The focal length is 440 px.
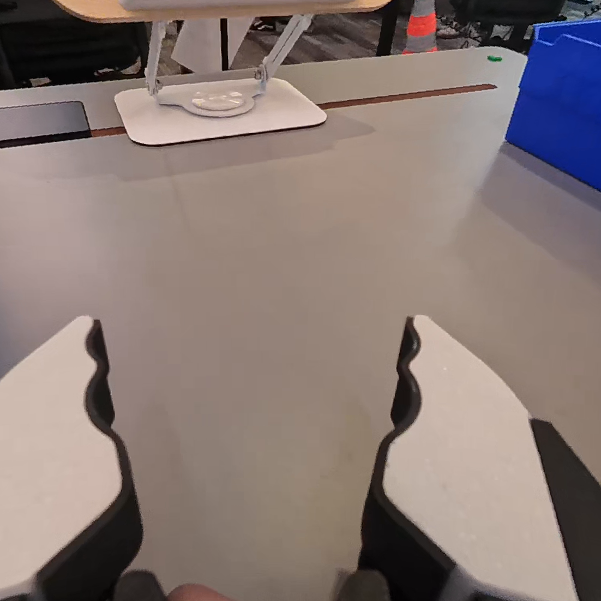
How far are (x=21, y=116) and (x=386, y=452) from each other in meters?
0.581

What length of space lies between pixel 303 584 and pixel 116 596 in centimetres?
14.1

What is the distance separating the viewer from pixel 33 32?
1343mm

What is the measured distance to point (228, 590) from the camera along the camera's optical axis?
16.1 cm

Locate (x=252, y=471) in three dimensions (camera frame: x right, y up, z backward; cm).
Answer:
(-2.5, -8.3, -20.1)

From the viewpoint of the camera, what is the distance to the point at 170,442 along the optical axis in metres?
0.207

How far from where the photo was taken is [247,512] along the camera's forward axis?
0.609 ft

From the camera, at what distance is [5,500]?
63mm

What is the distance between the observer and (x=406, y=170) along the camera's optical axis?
1.496ft

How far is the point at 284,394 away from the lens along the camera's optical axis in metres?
0.237

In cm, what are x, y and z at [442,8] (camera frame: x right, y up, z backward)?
(116.9, 247.4, -425.2)

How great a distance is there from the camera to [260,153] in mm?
462

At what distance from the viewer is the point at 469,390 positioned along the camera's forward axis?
9.6 centimetres

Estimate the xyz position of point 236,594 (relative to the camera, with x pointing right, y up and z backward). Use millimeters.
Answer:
(-26, -117, -160)
